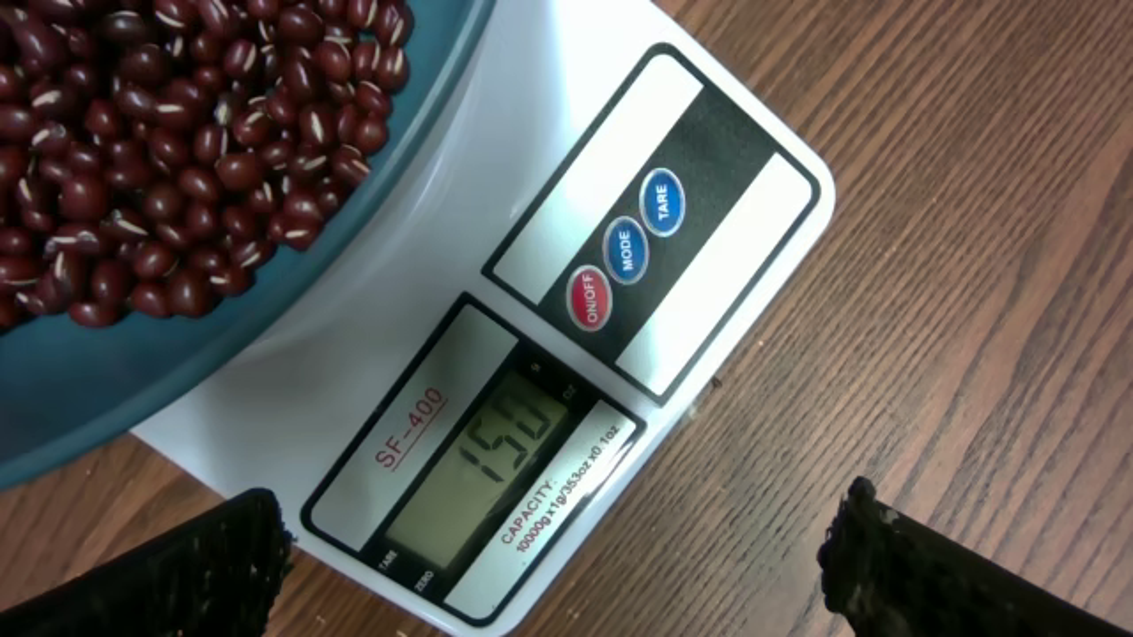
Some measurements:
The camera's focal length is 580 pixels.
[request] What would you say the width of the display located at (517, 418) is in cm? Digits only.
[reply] 1.8
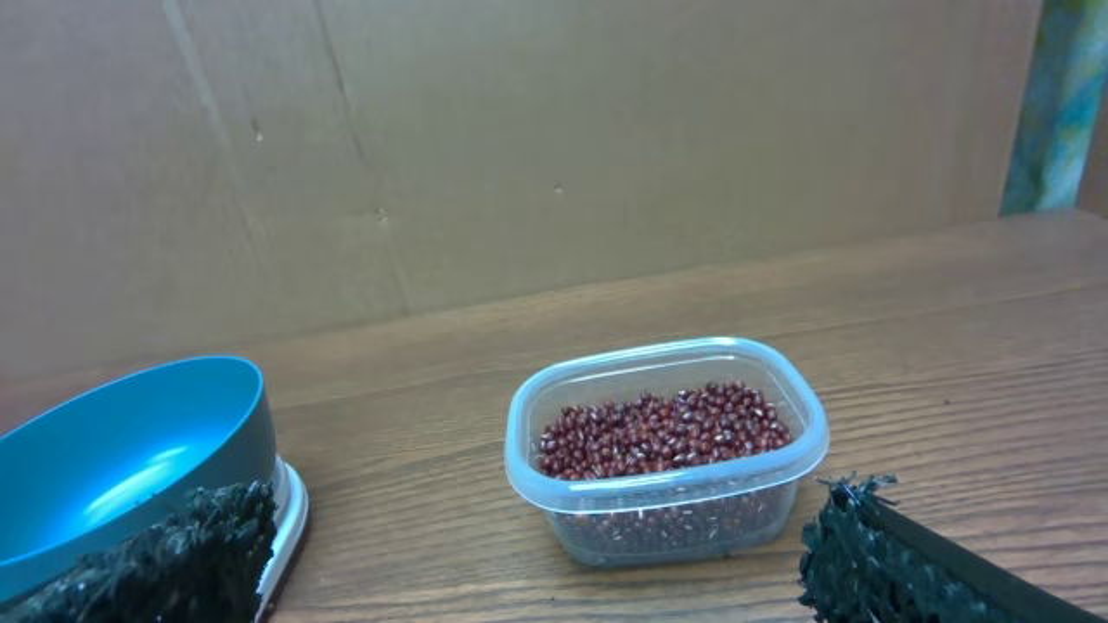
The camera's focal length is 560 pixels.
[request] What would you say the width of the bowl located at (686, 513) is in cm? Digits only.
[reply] 15.2
